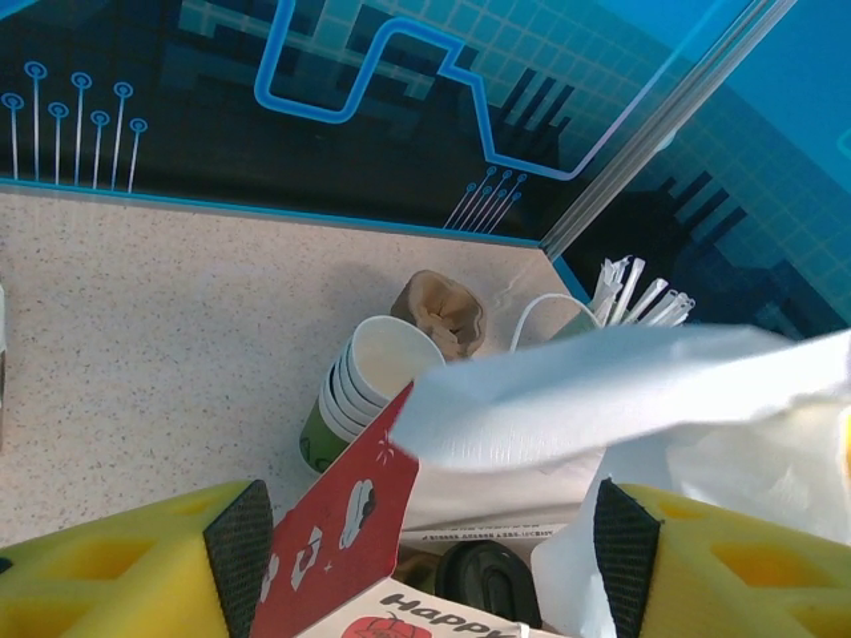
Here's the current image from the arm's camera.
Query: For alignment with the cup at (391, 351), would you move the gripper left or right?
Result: Left
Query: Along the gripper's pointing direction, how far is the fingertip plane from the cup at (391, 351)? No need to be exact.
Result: 32cm
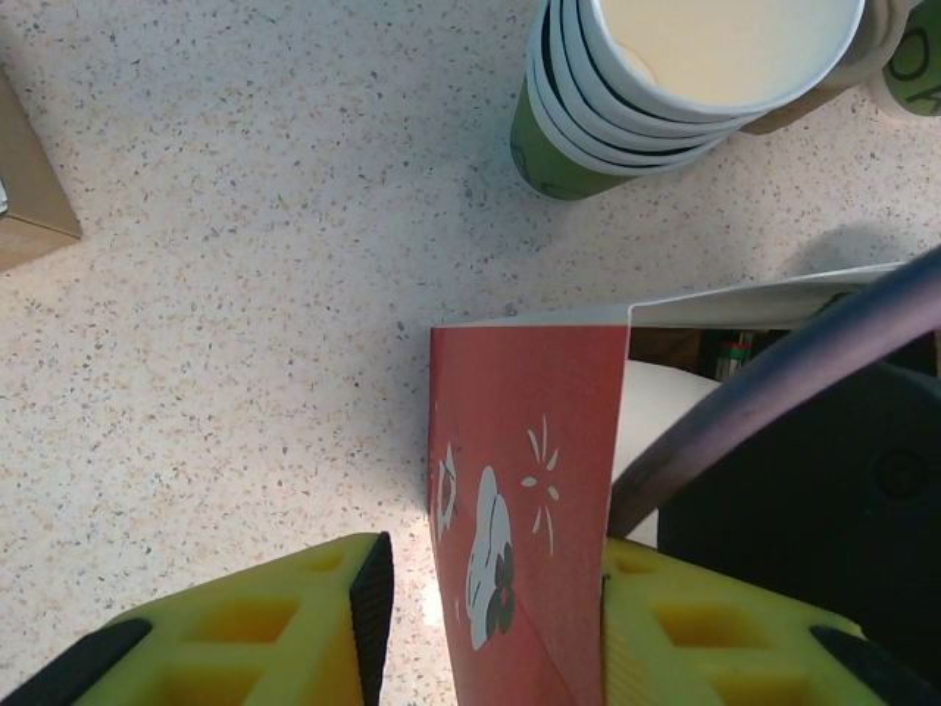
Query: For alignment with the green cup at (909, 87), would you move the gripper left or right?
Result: Right
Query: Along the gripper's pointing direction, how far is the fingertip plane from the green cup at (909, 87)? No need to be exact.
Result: 30cm
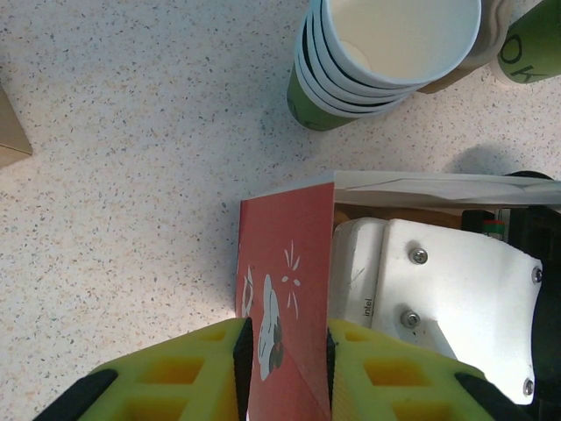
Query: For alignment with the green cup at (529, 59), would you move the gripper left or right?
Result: Right
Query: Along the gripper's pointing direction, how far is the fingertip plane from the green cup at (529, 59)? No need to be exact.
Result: 30cm
